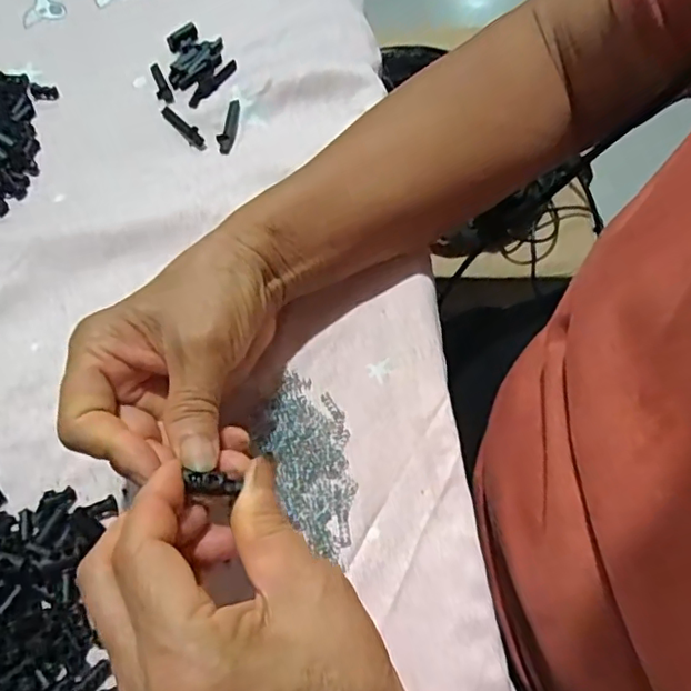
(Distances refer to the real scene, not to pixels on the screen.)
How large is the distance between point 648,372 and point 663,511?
5.3cm

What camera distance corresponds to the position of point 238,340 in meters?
0.26

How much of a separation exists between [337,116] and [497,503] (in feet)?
0.83

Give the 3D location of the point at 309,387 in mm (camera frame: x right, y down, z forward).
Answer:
(-20, 22, 332)

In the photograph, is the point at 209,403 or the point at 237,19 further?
the point at 237,19

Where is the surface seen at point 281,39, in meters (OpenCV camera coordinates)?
(-0.044, -0.205, 0.423)

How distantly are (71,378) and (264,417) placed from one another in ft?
0.34

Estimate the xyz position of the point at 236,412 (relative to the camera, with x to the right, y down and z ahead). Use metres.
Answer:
(-0.058, 0.035, 0.323)

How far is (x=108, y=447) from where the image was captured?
0.24 metres

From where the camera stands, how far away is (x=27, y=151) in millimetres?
380

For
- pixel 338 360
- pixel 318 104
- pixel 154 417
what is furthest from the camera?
pixel 318 104

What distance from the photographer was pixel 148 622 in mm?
185

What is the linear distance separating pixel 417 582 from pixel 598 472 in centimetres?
9.7

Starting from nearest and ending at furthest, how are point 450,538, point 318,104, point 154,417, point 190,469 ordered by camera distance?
point 190,469, point 154,417, point 450,538, point 318,104

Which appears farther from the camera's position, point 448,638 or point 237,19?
point 237,19

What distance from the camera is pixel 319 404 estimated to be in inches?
12.90

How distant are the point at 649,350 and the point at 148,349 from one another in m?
0.20

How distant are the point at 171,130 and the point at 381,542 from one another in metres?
0.28

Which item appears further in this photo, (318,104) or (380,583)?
(318,104)

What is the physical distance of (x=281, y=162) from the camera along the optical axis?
38.5 centimetres

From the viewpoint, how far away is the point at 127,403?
264mm

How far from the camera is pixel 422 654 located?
0.930 feet

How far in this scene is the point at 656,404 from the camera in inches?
9.77
